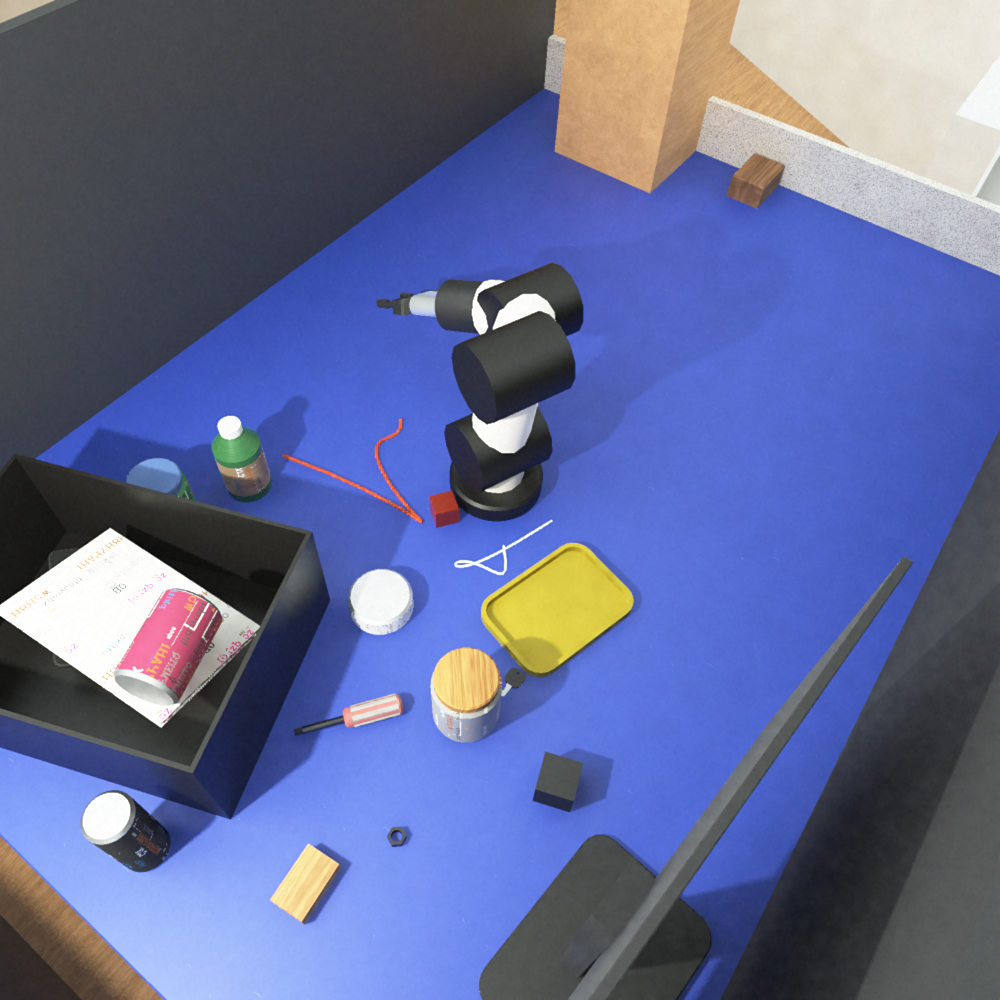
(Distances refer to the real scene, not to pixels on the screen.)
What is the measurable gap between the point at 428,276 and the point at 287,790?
3.063ft

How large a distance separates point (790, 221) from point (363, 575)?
1141 mm

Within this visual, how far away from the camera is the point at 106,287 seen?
1.213 m

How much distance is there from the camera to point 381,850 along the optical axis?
37.73 inches

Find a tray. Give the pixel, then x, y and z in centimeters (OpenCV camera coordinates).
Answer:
[556,609], at (7.7, 14.9, 114.3)

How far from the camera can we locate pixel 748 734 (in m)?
1.054

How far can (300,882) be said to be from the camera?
91.6 centimetres

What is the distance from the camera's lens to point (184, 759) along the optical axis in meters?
1.007

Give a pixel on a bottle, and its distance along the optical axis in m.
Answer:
(241, 461), 1.156 m

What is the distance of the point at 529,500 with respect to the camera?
121.3cm

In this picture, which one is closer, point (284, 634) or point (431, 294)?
point (284, 634)

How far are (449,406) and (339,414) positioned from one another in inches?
6.90

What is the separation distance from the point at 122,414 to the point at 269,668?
0.576 meters

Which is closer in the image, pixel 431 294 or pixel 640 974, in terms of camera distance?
pixel 640 974

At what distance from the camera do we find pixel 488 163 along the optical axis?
5.732 ft

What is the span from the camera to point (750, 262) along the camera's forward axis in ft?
5.221

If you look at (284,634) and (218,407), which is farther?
(218,407)

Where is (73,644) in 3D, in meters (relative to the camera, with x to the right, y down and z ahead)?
(-0.481, 0.163, 0.948)

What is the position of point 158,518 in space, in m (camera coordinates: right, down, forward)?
(-0.437, 0.024, 1.076)
